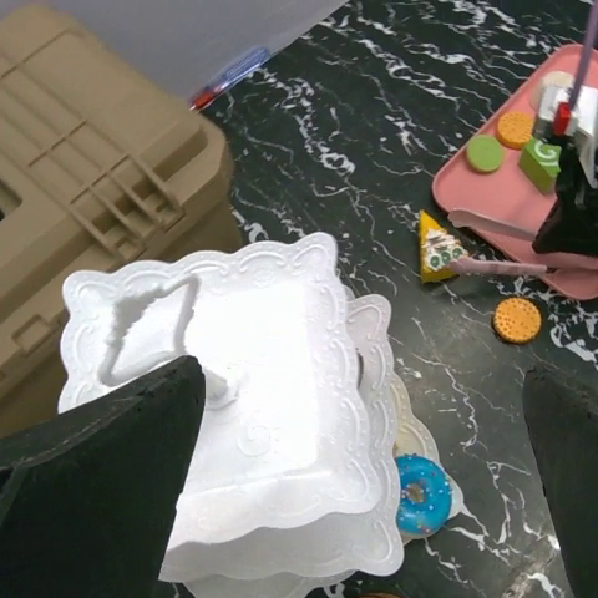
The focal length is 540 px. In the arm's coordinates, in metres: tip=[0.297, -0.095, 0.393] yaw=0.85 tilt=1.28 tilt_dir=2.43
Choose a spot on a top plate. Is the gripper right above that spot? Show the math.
Top plate: at (242, 310)
Where the gripper would land: (367, 437)
Gap right in the image ~ -0.066 m
Gap up in the image ~ 0.066 m
Image right, in the arm's axes = (cos(yaw), sin(yaw)) = (cos(0.85), sin(0.85)) = (0.660, 0.751)
Image up, in the arm's axes = (-sin(yaw), cos(yaw)) = (-0.751, 0.660)
Move = gap right * image right + gap up * image up = -0.066 * (0.660, 0.751) + 0.066 * (-0.751, 0.660) = (-0.093, -0.006) m
Target = tip + move = (0.297, -0.095) + (-0.093, -0.006) = (0.204, -0.101) m
Length of the move = sqrt((-0.093)**2 + (-0.006)**2) = 0.093 m
Lined up (within 0.02 m)? 0.093 >= 0.02, so no
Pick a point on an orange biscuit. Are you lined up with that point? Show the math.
Orange biscuit: at (517, 314)
Where the gripper would land: (367, 437)
Gap right in the image ~ 0.148 m
Gap up in the image ~ 0.163 m
Image right, in the arm's axes = (cos(yaw), sin(yaw)) = (cos(0.85), sin(0.85)) = (0.660, 0.751)
Image up, in the arm's axes = (-sin(yaw), cos(yaw)) = (-0.751, 0.660)
Move = gap right * image right + gap up * image up = 0.148 * (0.660, 0.751) + 0.163 * (-0.751, 0.660) = (-0.025, 0.219) m
Target = tip + move = (0.297, -0.095) + (-0.025, 0.219) = (0.272, 0.124) m
Length of the move = sqrt((-0.025)**2 + 0.219**2) = 0.220 m
Lined up (within 0.02 m)? 0.220 >= 0.02, so no
